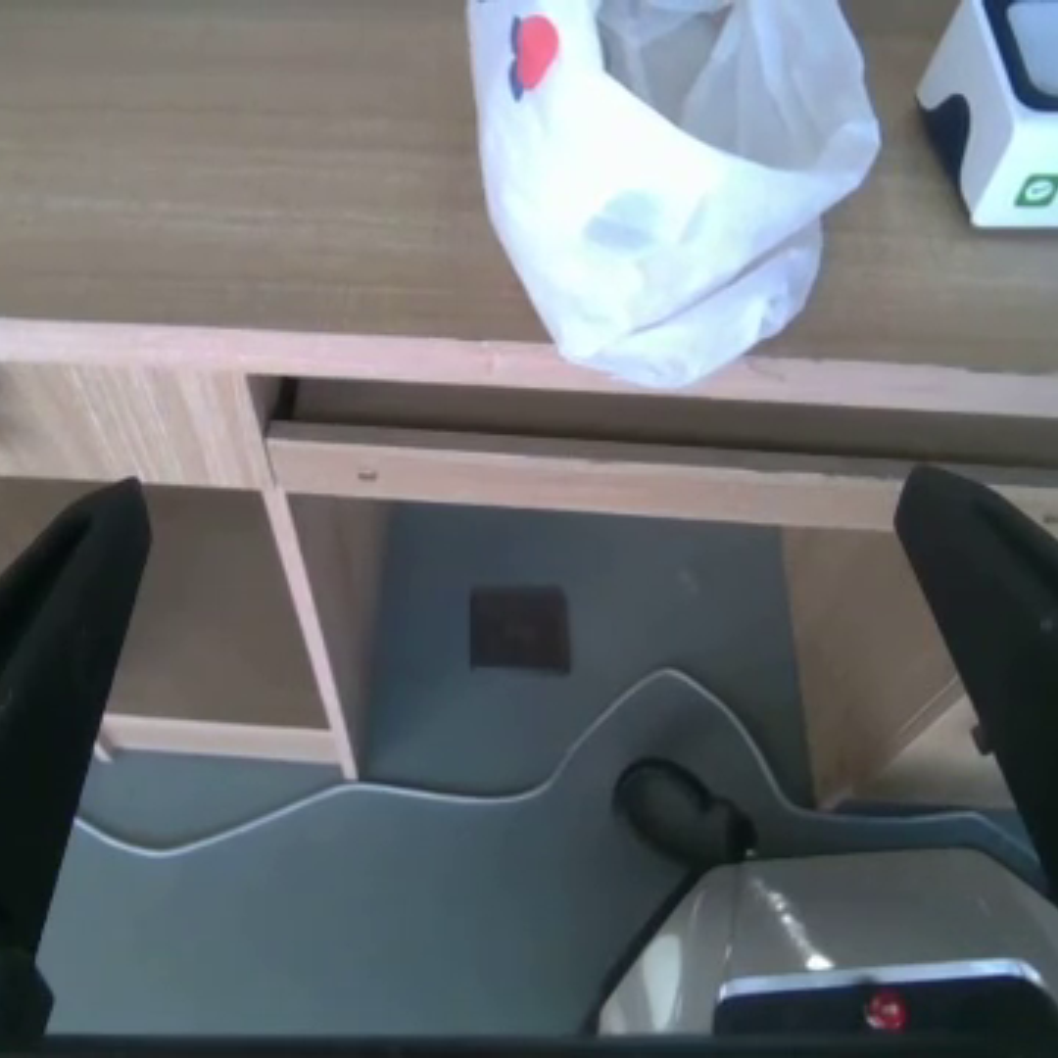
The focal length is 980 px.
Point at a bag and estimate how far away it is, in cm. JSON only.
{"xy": [659, 201], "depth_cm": 35.8}
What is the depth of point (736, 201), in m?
0.37
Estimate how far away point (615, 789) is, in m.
1.06
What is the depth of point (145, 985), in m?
0.96
